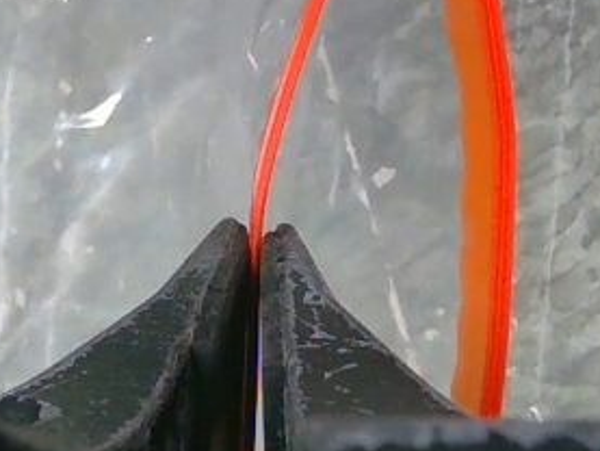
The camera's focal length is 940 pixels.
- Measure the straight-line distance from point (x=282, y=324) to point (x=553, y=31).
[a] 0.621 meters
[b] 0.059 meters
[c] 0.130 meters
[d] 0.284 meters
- d
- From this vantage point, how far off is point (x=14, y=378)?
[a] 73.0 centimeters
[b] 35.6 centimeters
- b
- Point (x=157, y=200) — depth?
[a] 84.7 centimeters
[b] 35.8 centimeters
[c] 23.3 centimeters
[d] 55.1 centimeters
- b
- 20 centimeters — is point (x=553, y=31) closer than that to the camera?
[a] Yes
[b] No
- b
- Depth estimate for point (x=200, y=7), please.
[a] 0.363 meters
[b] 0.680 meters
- a
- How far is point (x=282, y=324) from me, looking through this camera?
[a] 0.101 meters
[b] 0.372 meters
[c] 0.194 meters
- a
